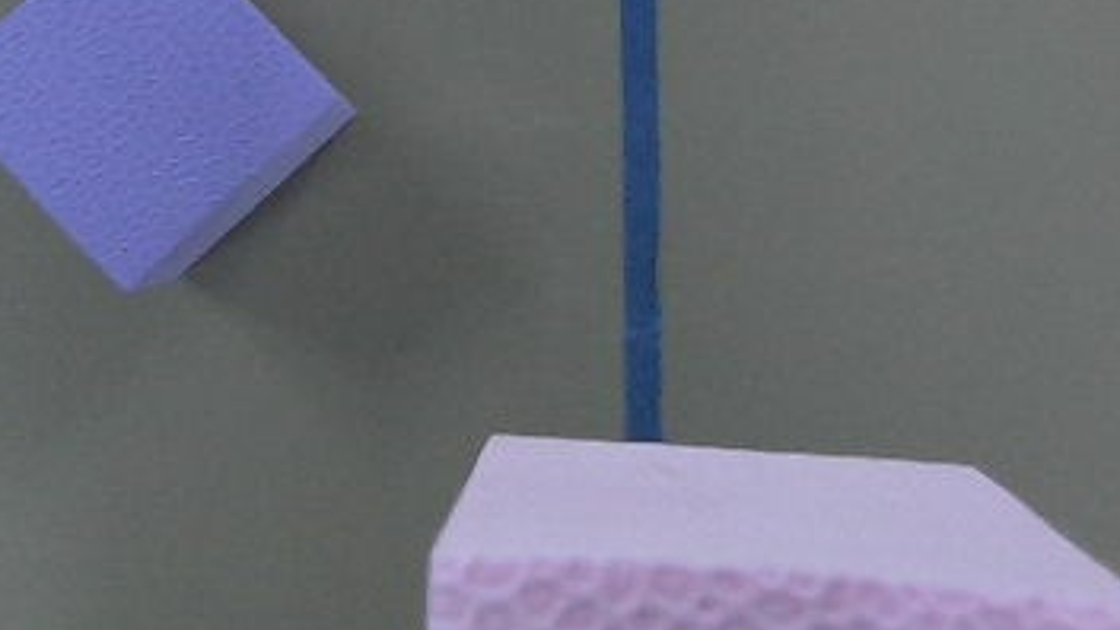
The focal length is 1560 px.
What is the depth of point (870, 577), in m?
0.12
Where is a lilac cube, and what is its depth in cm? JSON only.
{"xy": [138, 90], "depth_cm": 33.2}
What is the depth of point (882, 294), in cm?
41.5
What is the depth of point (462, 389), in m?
0.40
